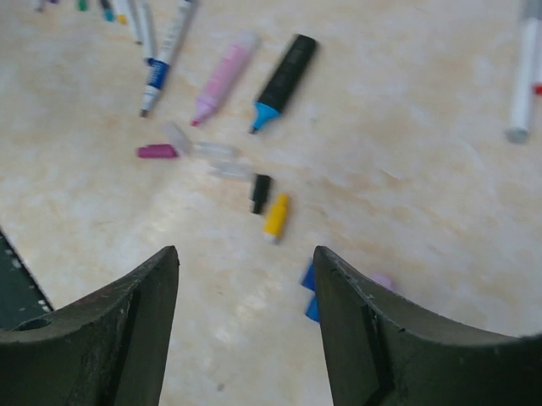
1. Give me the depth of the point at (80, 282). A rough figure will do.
About 0.35 metres.
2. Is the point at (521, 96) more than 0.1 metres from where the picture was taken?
Yes.
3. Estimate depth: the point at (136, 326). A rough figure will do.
Maybe 0.09 metres.
